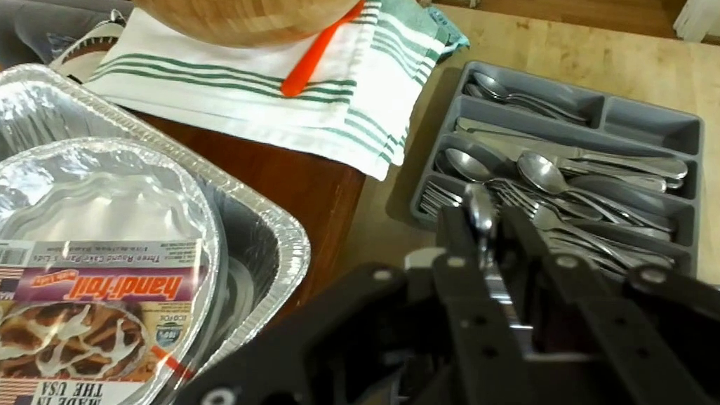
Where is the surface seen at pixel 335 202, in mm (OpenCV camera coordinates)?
(-21, 0, 452)

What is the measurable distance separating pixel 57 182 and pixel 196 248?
0.136 metres

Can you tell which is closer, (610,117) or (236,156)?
(236,156)

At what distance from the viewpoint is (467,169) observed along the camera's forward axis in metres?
0.603

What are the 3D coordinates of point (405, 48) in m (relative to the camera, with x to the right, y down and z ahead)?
(0.049, -0.166, 0.549)

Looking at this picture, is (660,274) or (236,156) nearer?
(660,274)

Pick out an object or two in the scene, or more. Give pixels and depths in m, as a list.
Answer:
- foil tray (262, 211): 0.367 m
- striped towel (234, 95): 0.493 m
- wooden bowl (241, 1): 0.397 m

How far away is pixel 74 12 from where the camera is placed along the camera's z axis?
110.4cm

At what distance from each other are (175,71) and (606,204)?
1.611ft

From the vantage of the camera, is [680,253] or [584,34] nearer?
[680,253]

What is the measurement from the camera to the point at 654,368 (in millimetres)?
82

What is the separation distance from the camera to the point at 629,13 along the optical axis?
80.75 inches

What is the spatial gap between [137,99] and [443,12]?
19.16 inches

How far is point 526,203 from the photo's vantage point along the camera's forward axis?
0.558 metres

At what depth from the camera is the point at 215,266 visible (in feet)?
1.129

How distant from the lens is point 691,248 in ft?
1.745

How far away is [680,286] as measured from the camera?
0.112 meters

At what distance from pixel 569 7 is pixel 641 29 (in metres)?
0.297
